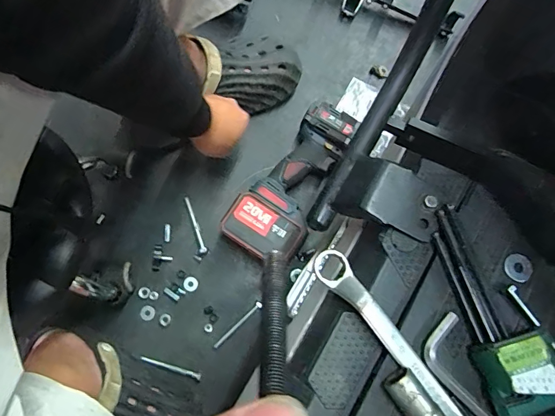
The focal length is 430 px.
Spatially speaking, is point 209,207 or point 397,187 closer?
point 397,187

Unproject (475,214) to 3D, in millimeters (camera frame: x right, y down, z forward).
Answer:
(159, 5, 344)

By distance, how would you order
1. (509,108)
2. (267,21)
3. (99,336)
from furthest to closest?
(267,21)
(99,336)
(509,108)

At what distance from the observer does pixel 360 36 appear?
77.0 centimetres

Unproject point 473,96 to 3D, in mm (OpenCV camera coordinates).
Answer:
(162, -92, 355)

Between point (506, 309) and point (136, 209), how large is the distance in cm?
54.3

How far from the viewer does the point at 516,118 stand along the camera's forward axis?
351mm

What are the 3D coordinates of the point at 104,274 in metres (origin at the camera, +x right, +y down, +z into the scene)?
(-0.250, 0.096, 0.620)

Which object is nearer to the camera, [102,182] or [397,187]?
[397,187]

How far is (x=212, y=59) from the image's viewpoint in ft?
2.017

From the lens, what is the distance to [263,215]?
0.621m

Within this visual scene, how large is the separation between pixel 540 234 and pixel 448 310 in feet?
0.330

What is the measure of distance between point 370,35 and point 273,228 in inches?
16.19

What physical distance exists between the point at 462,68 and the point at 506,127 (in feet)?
0.204

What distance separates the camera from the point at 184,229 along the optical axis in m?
0.682

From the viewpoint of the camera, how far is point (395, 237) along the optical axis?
34.5cm

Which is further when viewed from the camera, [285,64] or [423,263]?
[285,64]

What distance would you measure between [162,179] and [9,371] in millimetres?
398

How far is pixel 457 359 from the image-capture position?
1.038ft

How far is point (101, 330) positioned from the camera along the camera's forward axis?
633 mm

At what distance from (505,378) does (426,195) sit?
141mm

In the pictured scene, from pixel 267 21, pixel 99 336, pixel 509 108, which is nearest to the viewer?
pixel 509 108

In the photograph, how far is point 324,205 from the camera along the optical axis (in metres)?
0.369
